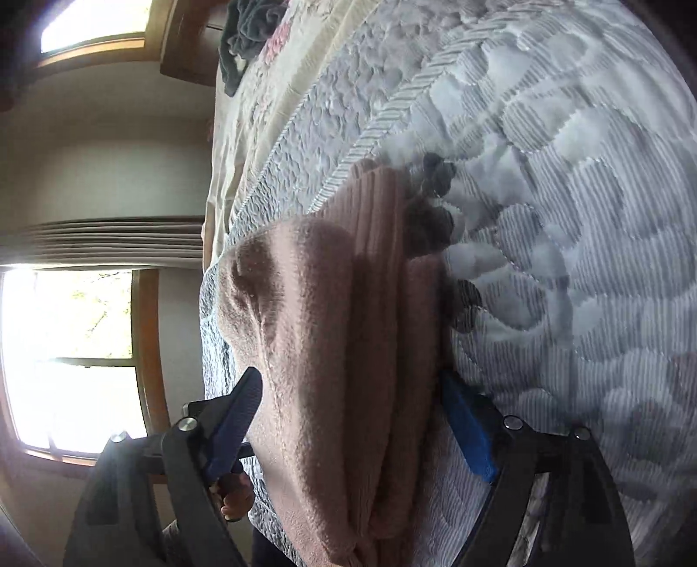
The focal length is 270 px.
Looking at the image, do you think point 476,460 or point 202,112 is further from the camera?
point 202,112

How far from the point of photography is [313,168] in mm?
241

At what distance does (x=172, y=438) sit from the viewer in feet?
0.198

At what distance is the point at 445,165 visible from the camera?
95 mm

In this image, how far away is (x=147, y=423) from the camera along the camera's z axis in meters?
1.241

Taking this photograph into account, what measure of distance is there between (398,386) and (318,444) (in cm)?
4.0

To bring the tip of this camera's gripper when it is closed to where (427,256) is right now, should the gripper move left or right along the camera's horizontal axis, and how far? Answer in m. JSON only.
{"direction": "right", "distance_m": 0.031}

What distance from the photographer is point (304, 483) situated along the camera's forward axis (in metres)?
0.086

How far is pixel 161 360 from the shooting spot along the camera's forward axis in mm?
1333

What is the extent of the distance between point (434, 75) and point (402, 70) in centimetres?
3.3

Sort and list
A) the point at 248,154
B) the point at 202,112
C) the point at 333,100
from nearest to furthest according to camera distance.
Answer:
the point at 333,100, the point at 248,154, the point at 202,112

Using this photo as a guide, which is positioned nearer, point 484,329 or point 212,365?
point 484,329

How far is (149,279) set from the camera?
134.4cm

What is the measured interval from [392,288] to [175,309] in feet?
5.605

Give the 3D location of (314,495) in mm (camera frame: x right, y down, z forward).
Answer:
(-13, 78, 84)

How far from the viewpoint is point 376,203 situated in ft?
0.374

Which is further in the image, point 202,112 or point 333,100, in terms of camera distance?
point 202,112

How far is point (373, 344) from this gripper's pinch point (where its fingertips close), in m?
0.035

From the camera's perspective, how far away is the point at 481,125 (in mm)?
73

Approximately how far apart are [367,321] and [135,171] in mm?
2026

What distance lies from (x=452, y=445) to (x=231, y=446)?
0.278 feet

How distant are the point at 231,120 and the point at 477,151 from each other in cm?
100.4

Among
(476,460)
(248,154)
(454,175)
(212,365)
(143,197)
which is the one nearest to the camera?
(476,460)

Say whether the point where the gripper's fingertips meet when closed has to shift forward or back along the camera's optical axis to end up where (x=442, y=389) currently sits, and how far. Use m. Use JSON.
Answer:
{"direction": "back", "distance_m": 0.031}

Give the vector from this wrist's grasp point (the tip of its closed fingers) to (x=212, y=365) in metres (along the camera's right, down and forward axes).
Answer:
(-0.488, 0.208, 0.720)

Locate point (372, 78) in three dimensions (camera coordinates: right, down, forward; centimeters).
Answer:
(1.6, -14.6, 13.4)

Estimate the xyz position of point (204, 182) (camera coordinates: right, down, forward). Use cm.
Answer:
(-98.8, -79.1, 153.3)
